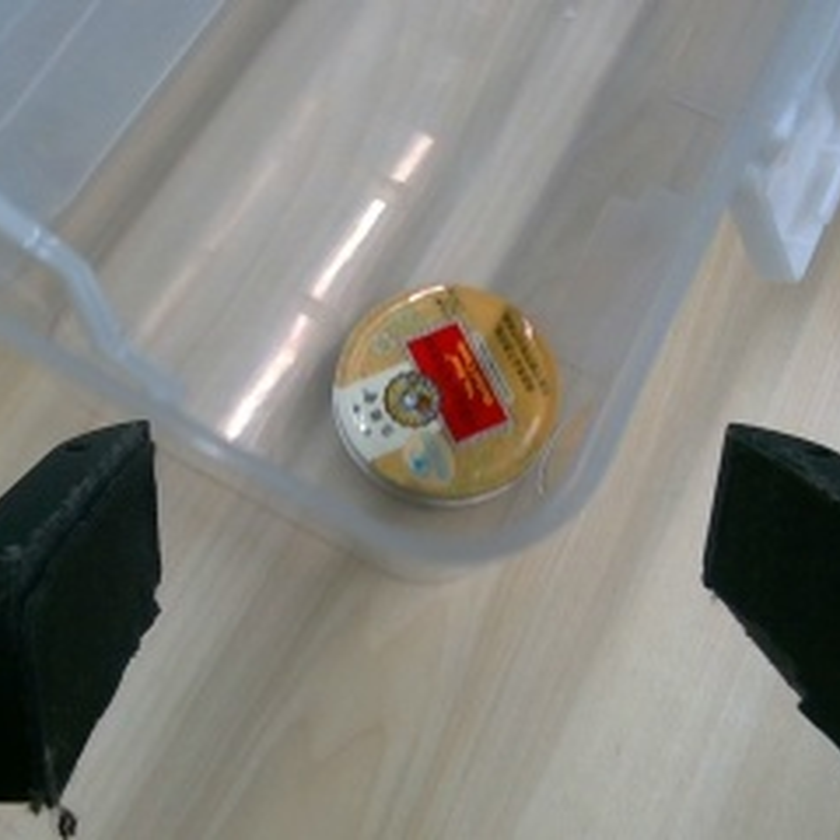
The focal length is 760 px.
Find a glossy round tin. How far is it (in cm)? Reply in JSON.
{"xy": [449, 390], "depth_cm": 23.6}
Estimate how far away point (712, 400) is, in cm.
26.2
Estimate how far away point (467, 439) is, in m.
0.23
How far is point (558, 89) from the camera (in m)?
0.30
